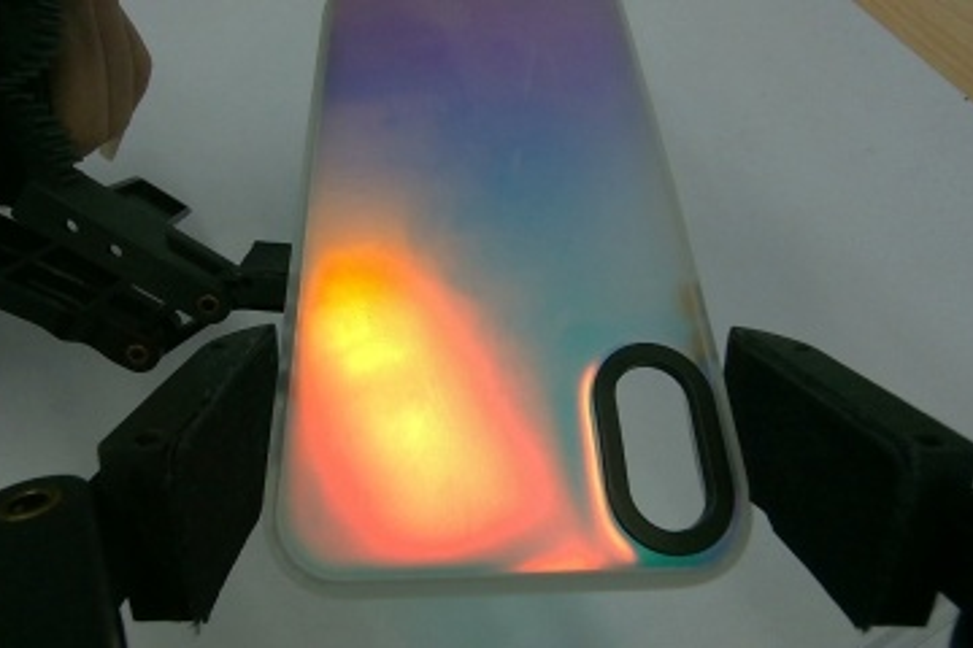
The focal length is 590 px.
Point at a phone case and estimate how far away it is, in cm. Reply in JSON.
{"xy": [493, 279], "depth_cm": 8.9}
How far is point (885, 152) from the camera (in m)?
0.280
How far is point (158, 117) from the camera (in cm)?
30.4
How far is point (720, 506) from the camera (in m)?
0.080
